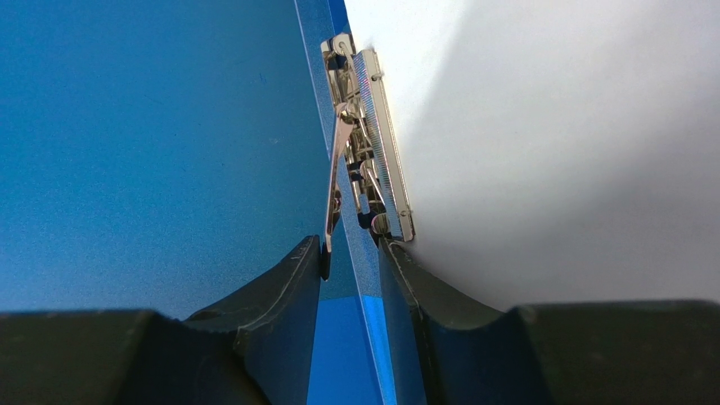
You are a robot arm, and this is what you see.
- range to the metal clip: 13.4 centimeters
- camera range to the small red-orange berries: Not found
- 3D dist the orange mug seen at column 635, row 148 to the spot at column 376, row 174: No orange mug in this image
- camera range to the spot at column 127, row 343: 3.2 centimeters
